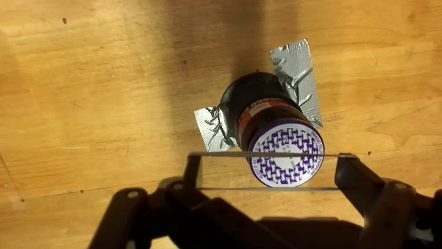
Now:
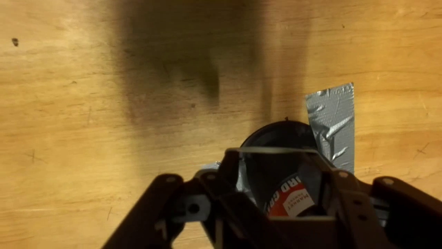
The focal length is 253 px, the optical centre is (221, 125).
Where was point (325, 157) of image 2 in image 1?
[293, 103]
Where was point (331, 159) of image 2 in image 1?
[298, 105]
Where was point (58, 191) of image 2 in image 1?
[92, 132]
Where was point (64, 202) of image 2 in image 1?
[95, 142]
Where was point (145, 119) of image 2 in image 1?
[151, 73]
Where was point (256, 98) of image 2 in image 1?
[231, 54]
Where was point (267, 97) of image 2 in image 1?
[239, 53]
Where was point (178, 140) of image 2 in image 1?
[176, 90]
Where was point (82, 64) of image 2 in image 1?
[106, 33]
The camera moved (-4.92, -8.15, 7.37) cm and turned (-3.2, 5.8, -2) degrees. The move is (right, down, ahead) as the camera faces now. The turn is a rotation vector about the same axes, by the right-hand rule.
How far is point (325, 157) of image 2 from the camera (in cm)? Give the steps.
In image 1: (293, 103)
Lens distortion: small
Without the rotation = (293, 103) rotated by (3.2, -5.8, 2) degrees = (267, 91)
Parallax in y = 91 - 157 = -66 px
Pixels from centre = 91 - 125 = -34 px
Depth = (focal length · move down - pixels from centre · move ahead) / parallax = (253 · (-8.15) - (-34) · 7.37) / (-66) = (-2061.95 - (-250.58)) / (-66) = -1811.37 / (-66) = 27.4 cm
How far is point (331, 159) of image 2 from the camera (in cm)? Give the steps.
In image 1: (298, 105)
Lens distortion: small
Without the rotation = (298, 105) rotated by (3.2, -5.8, 2) degrees = (272, 94)
Parallax in y = 94 - 159 = -65 px
Pixels from centre = 94 - 125 = -31 px
Depth = (focal length · move down - pixels from centre · move ahead) / parallax = (253 · (-8.15) - (-31) · 7.37) / (-65) = (-2061.95 - (-228.47)) / (-65) = -1833.48 / (-65) = 28.2 cm
